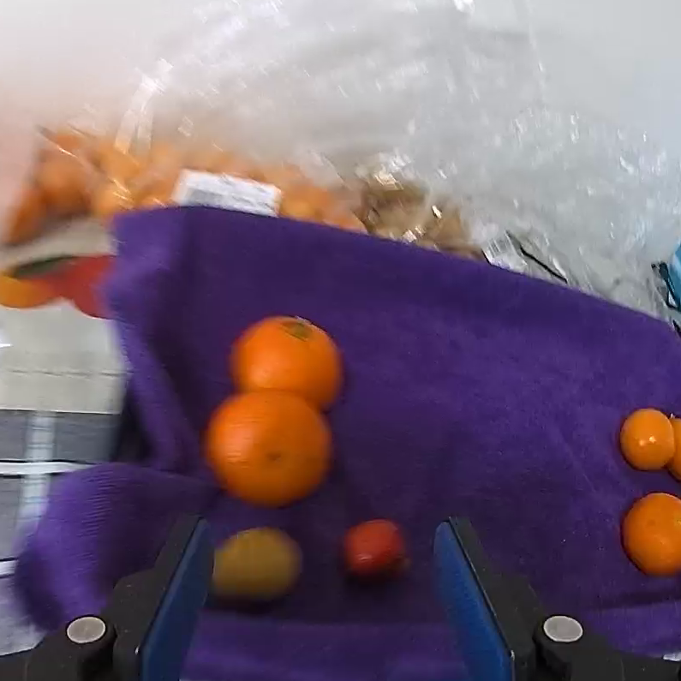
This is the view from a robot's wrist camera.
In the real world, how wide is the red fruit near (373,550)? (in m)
About 0.020 m.
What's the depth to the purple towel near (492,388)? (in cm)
About 26.1 cm.
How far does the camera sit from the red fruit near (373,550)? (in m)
About 0.166 m.
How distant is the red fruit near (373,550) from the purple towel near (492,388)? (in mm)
About 129 mm.
